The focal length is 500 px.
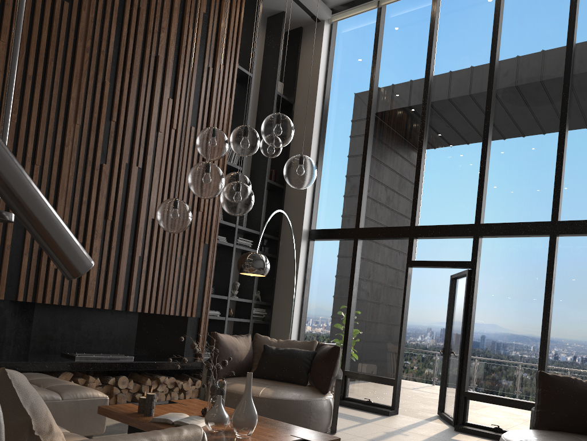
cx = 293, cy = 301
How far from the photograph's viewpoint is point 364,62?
7.55 m

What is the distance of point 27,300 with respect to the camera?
4.75 meters

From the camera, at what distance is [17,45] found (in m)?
0.46

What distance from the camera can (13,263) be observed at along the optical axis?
465cm

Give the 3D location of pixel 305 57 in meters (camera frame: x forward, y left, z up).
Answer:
(7.91, -0.19, 3.85)

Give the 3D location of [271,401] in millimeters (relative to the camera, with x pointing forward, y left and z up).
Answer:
(4656, 205, -920)

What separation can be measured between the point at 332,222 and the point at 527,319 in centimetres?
312

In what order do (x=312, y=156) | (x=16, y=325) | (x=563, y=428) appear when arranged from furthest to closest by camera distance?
1. (x=312, y=156)
2. (x=16, y=325)
3. (x=563, y=428)

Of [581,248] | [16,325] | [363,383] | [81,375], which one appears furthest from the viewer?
[363,383]

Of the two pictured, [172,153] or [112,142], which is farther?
[172,153]

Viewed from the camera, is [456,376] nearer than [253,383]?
No

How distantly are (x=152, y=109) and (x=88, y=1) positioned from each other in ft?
3.79

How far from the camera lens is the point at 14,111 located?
4.55 metres

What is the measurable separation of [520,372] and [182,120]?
4.98 metres

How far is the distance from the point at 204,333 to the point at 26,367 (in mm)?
2327

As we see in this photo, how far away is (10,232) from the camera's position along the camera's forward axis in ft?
15.0

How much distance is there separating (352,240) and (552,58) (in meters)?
3.28

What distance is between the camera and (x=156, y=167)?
580cm

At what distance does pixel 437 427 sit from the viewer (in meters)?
6.06

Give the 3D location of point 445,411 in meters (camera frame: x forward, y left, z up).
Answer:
(6.81, -2.06, -1.48)

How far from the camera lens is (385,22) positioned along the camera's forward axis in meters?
7.38

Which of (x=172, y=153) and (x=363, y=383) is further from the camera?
(x=363, y=383)

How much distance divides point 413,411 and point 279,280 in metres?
2.77
